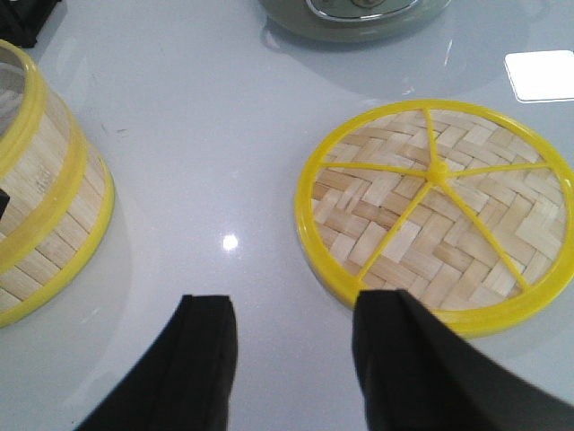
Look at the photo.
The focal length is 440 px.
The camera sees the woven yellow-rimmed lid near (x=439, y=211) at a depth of 0.325 m.
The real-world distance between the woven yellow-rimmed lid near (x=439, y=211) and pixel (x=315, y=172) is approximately 0.108 m.
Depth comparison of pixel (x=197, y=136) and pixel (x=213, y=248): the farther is pixel (x=197, y=136).
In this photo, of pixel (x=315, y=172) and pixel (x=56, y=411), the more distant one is pixel (x=315, y=172).
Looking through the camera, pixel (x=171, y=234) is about 0.386 m away.
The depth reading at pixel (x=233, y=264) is 0.362 m.
